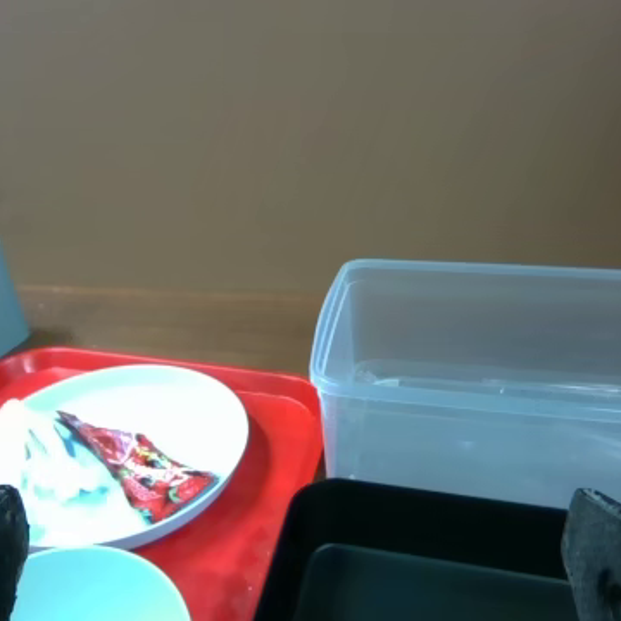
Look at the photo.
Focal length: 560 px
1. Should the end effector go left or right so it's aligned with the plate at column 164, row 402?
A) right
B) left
B)
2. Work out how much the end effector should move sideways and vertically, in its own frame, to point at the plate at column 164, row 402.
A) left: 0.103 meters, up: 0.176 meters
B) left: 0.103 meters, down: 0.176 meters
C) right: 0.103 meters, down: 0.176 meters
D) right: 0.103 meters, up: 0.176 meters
B)
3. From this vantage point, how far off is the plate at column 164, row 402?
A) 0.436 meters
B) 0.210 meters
A)
